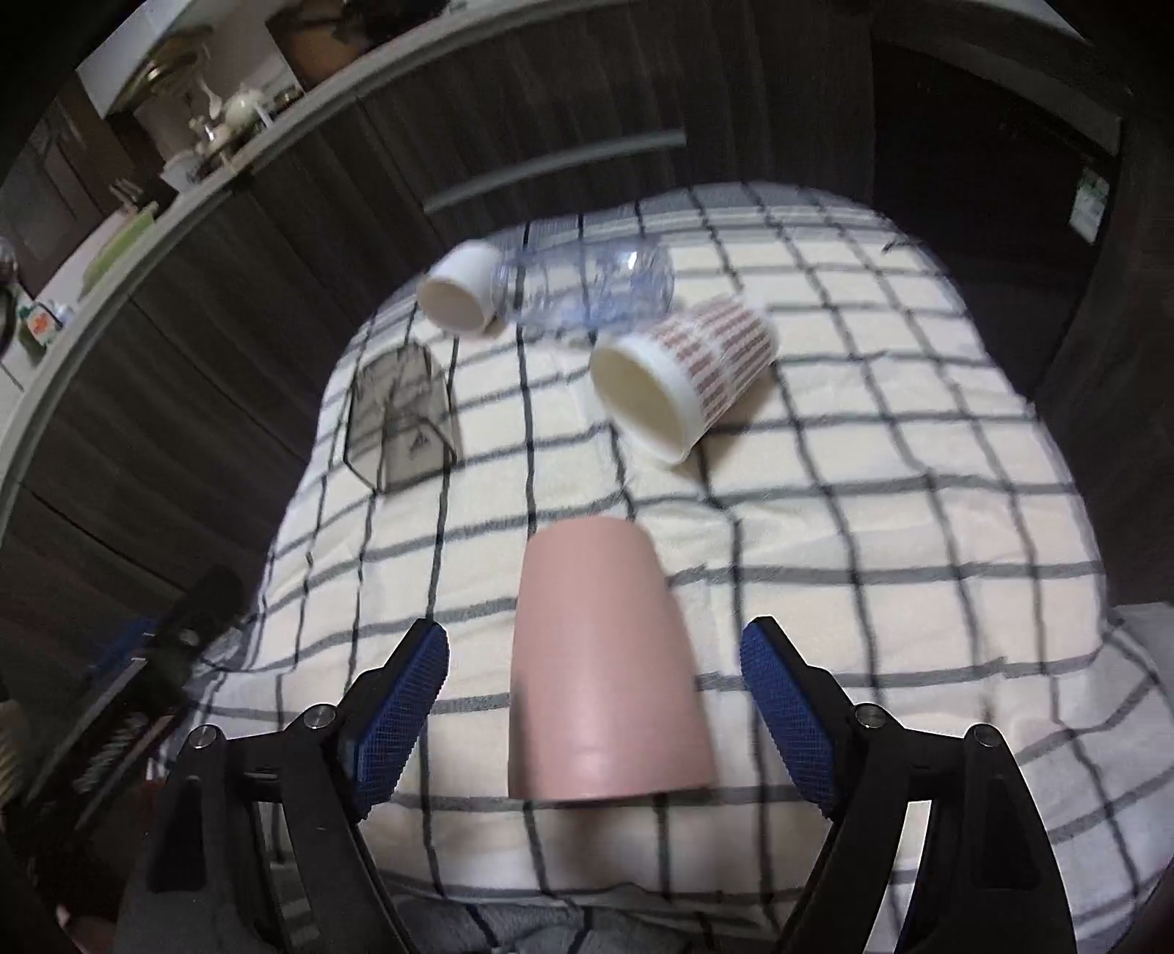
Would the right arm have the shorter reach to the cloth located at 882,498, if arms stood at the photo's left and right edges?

yes

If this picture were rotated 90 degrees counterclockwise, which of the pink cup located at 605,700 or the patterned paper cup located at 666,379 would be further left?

the patterned paper cup

